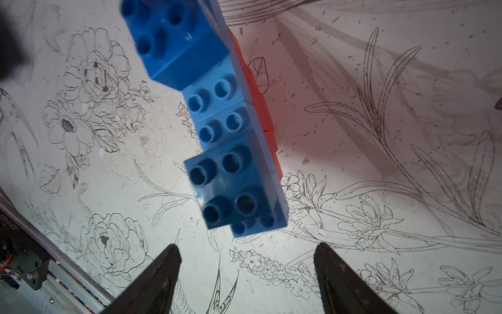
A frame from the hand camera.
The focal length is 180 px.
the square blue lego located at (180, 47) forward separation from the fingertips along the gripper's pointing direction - 13 mm
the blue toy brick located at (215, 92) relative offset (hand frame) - Left: 16 mm, up: 75 mm, forward: 25 mm
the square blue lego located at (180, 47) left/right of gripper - Left
